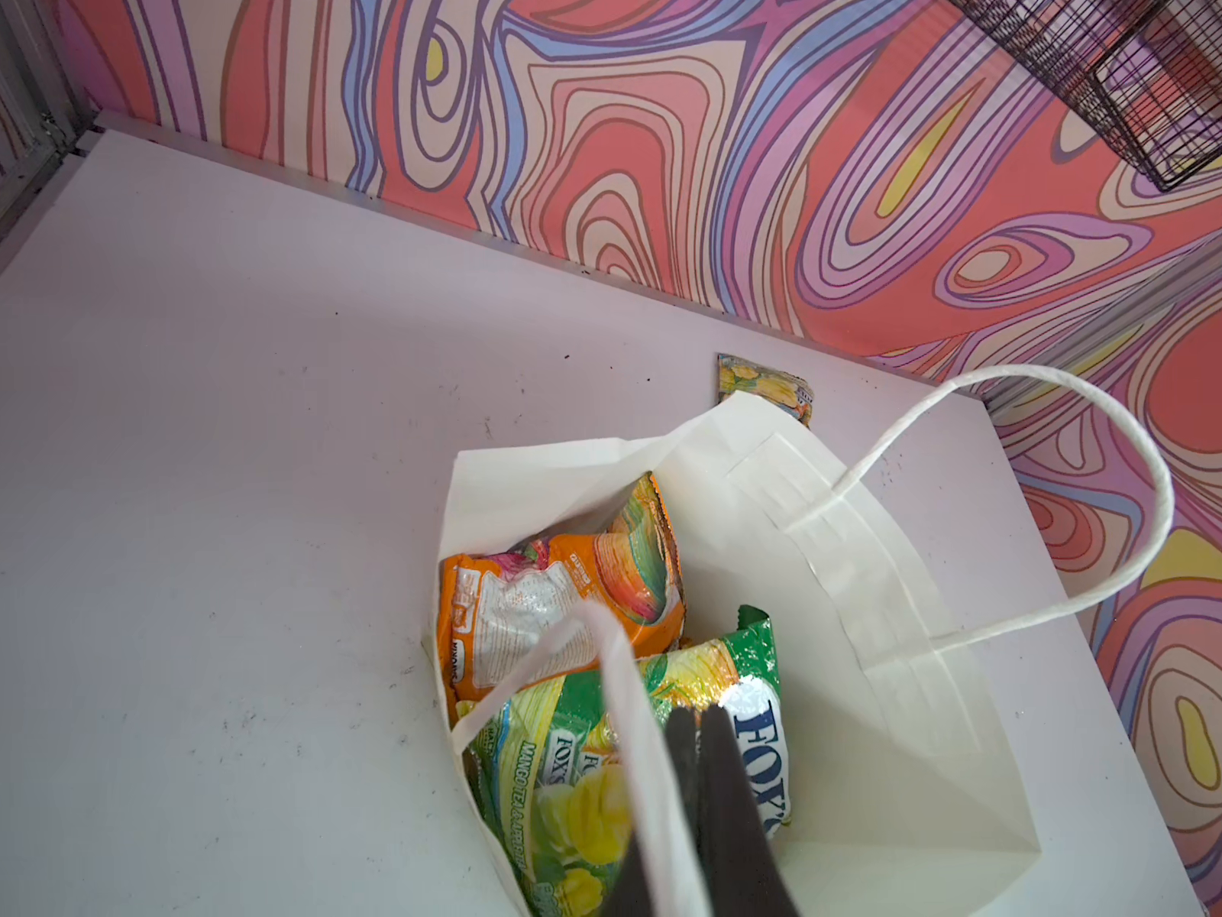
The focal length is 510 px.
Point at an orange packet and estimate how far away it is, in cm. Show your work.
Location: (508, 594)
Endpoints: (437, 629), (677, 556)
Apparent size = √((677 − 437)² + (629 − 556)²) = 251 px
Real size ≈ 11.7 cm
Distance from the camera = focal length × real size ÷ apparent size = 510 × 11.7 ÷ 251 = 23.8 cm
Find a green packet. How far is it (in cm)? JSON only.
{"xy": [543, 769], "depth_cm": 21.7}
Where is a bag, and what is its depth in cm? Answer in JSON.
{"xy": [767, 485], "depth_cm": 23.1}
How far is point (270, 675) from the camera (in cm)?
30.8
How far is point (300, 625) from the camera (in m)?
0.324
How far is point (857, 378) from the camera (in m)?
0.748
